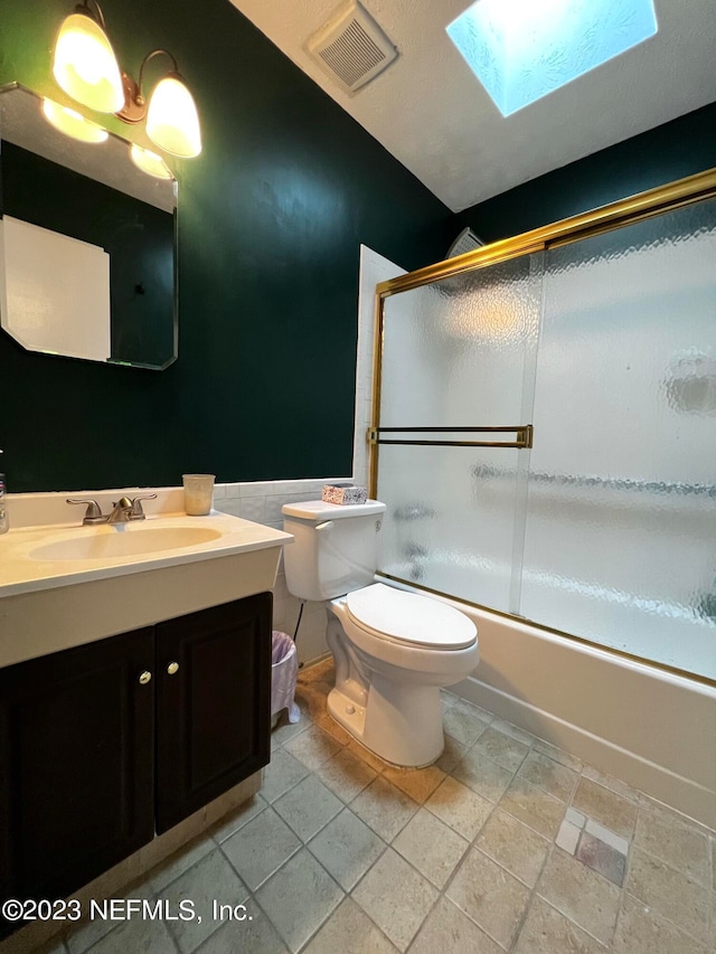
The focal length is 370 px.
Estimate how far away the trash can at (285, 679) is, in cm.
131.9
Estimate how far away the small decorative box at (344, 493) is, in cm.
147.6
